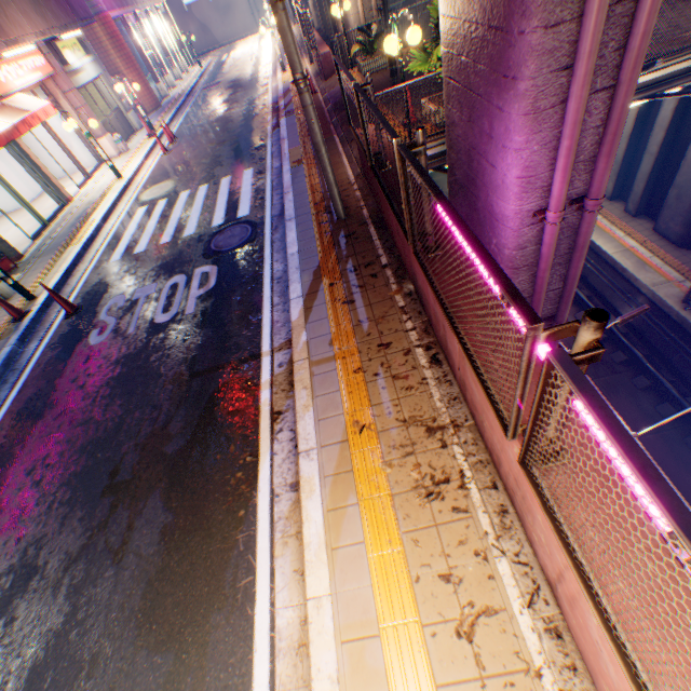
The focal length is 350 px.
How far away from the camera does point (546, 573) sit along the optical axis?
2.60m

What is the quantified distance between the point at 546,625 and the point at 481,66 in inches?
246

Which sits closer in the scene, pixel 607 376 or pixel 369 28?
pixel 607 376

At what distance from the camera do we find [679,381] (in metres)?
10.5

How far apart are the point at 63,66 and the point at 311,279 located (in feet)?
57.0

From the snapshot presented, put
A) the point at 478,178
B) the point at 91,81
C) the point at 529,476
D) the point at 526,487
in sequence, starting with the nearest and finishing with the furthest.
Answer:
the point at 529,476, the point at 526,487, the point at 478,178, the point at 91,81

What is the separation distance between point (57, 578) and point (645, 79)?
13487 millimetres

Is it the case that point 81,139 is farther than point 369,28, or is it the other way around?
point 81,139

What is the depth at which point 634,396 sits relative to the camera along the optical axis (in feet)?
34.0

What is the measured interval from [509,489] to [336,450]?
1.75m

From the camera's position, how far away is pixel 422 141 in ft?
10.3

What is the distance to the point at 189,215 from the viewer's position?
9.92 meters

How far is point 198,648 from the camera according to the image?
3.20 meters

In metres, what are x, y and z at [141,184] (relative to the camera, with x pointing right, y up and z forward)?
(-7.75, 6.15, 13.16)

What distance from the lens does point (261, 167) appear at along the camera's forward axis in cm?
1083

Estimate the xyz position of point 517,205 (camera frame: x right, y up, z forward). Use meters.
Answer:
(2.55, 2.07, 5.11)

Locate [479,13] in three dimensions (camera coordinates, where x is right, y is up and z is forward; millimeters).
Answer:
(1692, 4178, 4348)

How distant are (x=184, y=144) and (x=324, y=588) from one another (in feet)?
59.0

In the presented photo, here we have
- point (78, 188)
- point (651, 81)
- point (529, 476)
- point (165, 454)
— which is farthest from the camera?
point (78, 188)

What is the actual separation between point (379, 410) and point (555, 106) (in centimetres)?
424

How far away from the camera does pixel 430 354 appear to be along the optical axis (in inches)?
170

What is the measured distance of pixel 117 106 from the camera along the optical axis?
58.1 ft

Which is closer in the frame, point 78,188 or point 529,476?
point 529,476
